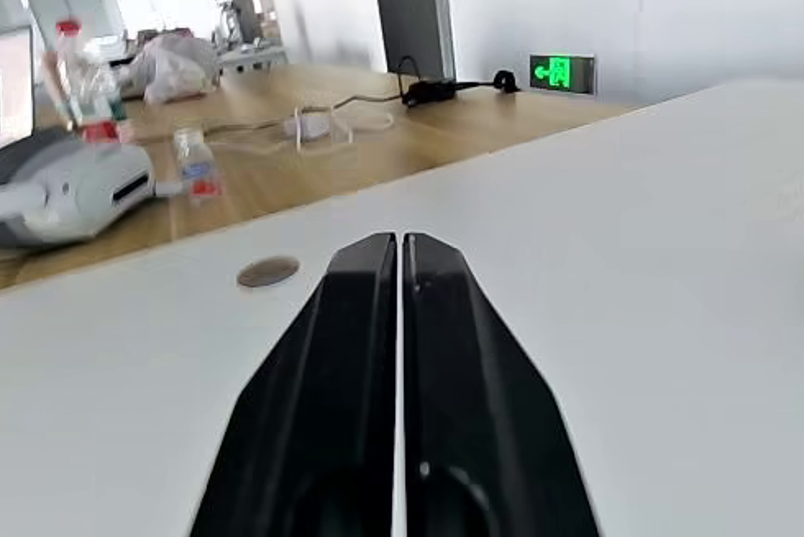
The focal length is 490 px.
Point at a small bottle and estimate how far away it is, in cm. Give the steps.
Position in the image: (197, 161)
Edges: (188, 128), (205, 198)
Size in pixels = sqrt((205 - 188)^2 + (198 - 128)^2) = 72 px
True size: about 7.9 cm
Distance from the camera = focal length * true size / size in pixels = 490 * 7.9 / 72 = 53.8 cm
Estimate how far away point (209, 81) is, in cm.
141.6
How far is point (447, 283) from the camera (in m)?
0.073
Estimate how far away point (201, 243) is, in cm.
45.9
